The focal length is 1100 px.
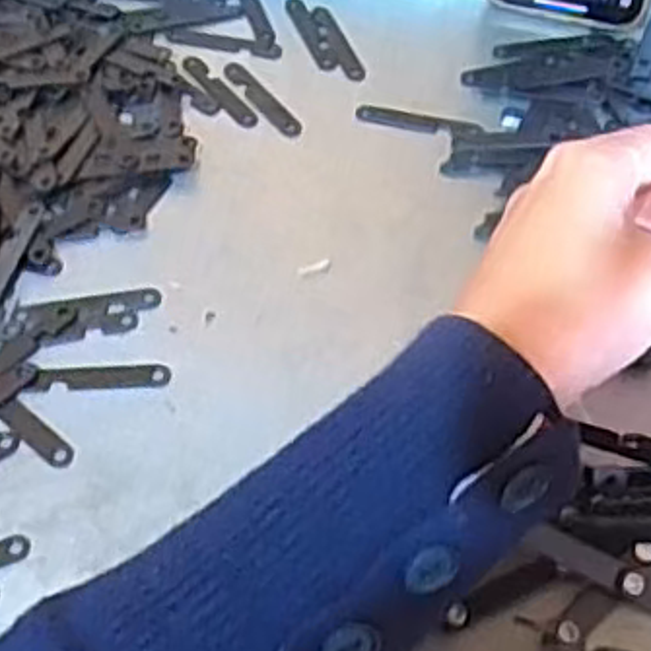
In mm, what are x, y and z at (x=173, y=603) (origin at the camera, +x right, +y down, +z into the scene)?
(-35, 64, 253)

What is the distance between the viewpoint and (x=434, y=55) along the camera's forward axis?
1.565 feet

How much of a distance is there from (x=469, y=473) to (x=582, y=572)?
0.248ft

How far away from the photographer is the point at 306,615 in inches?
9.96

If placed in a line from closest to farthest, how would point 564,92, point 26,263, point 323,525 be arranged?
1. point 323,525
2. point 26,263
3. point 564,92

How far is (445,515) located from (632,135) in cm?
13.3

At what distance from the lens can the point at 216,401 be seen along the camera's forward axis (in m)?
0.361

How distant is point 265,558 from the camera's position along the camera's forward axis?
25.7cm

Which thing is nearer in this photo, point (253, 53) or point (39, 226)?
point (39, 226)

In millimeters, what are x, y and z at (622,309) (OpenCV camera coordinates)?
(75, -4, 281)

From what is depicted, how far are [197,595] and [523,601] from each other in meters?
0.105

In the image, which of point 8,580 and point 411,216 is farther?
point 411,216

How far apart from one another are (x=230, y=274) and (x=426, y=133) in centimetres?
10.8

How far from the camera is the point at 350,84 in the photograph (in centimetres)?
46.6

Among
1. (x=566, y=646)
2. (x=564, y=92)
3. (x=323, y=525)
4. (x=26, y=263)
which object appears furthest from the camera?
(x=564, y=92)

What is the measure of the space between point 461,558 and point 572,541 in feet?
0.221

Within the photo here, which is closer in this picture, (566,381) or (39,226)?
(566,381)

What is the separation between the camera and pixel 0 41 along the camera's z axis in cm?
46.9

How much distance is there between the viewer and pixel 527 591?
1.033 ft

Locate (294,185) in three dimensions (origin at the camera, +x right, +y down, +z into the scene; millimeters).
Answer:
(-12, -54, 425)

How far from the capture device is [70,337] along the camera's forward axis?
376mm

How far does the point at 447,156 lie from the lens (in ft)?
1.426

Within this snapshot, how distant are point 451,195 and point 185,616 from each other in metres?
0.221
